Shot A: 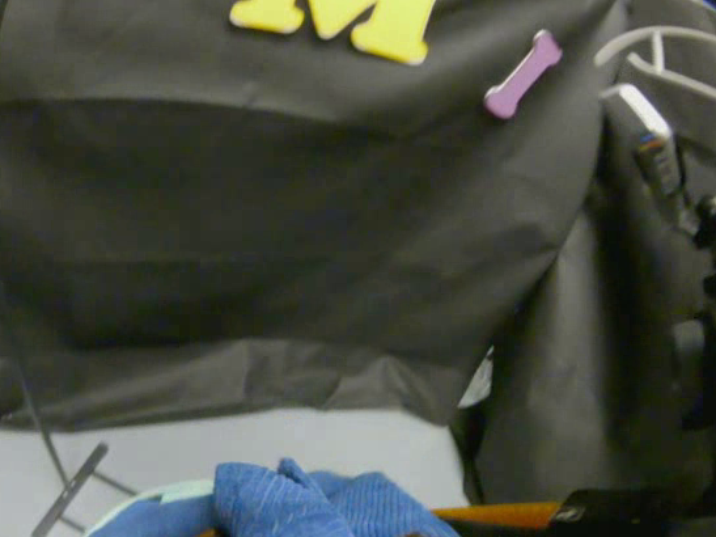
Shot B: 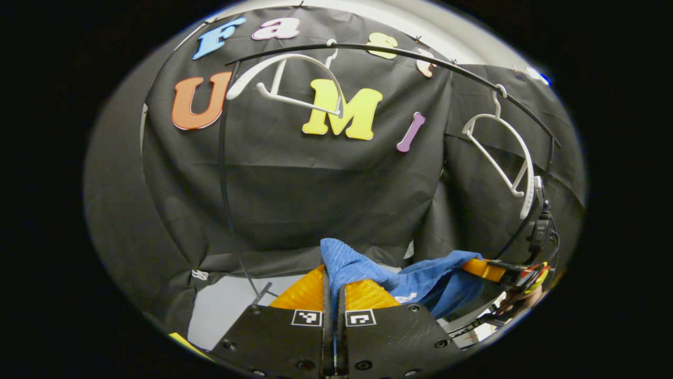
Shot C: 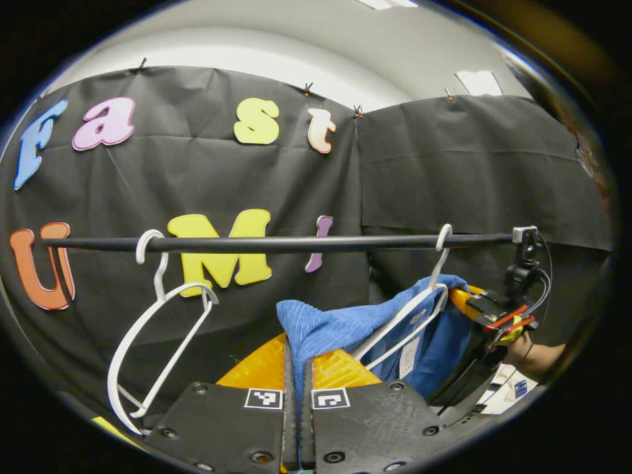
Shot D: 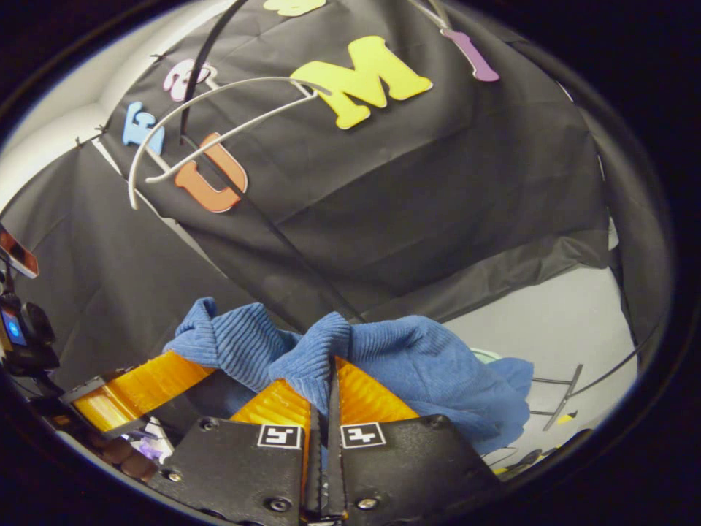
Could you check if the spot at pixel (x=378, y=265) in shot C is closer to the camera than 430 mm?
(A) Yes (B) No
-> B
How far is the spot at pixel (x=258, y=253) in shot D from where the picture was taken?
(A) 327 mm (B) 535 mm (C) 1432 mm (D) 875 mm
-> D
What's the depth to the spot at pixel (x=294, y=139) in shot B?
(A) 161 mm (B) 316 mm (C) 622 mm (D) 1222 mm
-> C
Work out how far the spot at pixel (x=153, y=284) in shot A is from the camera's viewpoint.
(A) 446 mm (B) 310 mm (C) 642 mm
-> C
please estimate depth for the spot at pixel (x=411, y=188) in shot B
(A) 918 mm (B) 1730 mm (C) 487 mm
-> A
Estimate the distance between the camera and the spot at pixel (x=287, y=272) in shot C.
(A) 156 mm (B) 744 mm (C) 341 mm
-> B
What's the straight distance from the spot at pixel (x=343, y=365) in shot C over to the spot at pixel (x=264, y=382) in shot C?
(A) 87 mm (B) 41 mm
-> B
